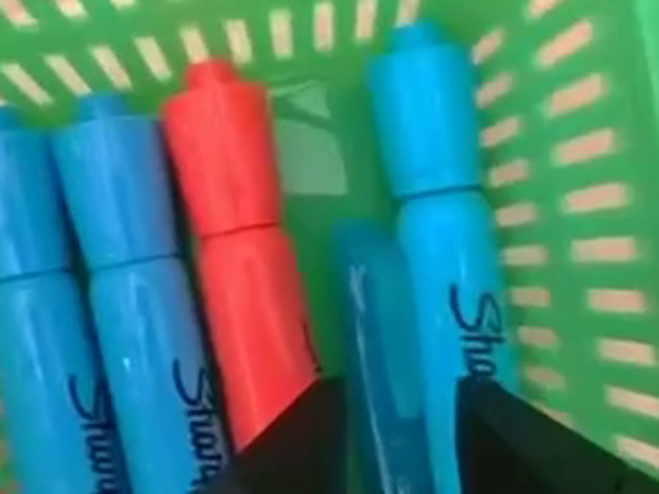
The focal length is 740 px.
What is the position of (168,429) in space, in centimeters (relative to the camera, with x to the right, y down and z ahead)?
(-2.7, 3.1, 12.2)

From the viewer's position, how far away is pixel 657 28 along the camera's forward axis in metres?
0.088

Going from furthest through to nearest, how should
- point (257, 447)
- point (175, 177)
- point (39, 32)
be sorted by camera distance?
1. point (175, 177)
2. point (39, 32)
3. point (257, 447)

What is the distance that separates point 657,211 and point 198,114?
0.073 metres

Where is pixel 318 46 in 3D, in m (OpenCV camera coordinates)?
(-0.002, -0.036, 0.133)

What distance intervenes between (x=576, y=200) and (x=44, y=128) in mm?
90

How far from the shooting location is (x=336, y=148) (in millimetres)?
141

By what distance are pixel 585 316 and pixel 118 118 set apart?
0.269 ft

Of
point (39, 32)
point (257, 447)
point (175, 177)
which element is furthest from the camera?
point (175, 177)

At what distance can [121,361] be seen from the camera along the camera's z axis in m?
0.123

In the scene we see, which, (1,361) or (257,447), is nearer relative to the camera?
(257,447)

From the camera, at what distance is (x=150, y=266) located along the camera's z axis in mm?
124

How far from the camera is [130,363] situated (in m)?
0.122

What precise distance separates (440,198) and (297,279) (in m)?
0.028

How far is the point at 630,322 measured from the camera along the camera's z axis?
102mm

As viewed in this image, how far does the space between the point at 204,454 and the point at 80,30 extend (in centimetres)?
7.1

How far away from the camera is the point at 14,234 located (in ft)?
0.405

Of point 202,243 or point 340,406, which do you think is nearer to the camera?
point 340,406

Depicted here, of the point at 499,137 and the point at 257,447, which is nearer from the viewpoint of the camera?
the point at 257,447

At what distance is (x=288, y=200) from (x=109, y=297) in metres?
0.038

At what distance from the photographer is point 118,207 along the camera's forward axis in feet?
0.403

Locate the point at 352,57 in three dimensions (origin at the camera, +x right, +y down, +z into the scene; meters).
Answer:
(0.004, -0.035, 0.138)

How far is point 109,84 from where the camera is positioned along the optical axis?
131 millimetres
